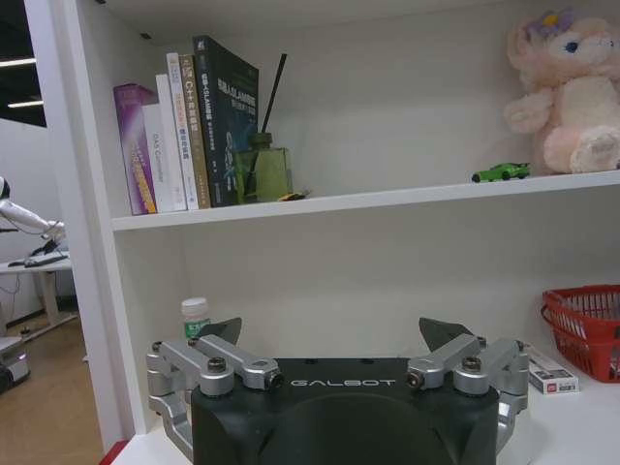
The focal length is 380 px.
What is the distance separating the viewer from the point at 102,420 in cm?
85.7

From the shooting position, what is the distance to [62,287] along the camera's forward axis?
430.6 centimetres

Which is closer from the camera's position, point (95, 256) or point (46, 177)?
point (95, 256)

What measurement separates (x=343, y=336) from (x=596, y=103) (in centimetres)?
60.4

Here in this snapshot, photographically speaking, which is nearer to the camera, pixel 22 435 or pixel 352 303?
pixel 352 303

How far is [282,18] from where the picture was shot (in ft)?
2.244

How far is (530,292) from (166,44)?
881mm

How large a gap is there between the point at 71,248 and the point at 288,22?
643 mm

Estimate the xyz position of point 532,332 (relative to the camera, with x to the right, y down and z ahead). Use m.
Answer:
(0.453, 0.195, 0.775)

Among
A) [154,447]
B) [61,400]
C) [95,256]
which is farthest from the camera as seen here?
[61,400]

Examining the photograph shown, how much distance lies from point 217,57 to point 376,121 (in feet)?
1.043

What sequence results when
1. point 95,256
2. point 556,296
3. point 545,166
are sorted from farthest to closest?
point 95,256, point 556,296, point 545,166

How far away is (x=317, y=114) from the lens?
752 mm

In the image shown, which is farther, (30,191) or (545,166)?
(30,191)

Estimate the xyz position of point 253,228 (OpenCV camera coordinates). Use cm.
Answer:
(-12.1, -2.0, 79.1)

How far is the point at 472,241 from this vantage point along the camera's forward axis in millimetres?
761

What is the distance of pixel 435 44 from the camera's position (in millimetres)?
716

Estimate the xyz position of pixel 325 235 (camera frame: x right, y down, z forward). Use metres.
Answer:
(0.027, -0.004, 0.782)

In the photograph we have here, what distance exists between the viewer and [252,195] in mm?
658

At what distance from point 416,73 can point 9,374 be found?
10.086 ft

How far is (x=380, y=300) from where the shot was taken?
79.1cm

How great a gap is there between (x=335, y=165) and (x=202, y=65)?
307mm

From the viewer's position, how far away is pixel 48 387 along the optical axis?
247.8 centimetres
